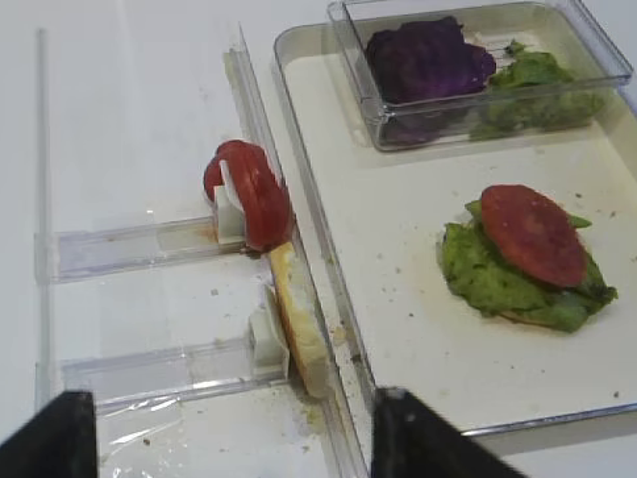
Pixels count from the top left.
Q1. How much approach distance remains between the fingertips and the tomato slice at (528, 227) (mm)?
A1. 290 mm

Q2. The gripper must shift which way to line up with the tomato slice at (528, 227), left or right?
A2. right

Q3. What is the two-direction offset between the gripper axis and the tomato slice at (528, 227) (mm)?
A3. right by 190 mm and down by 45 mm

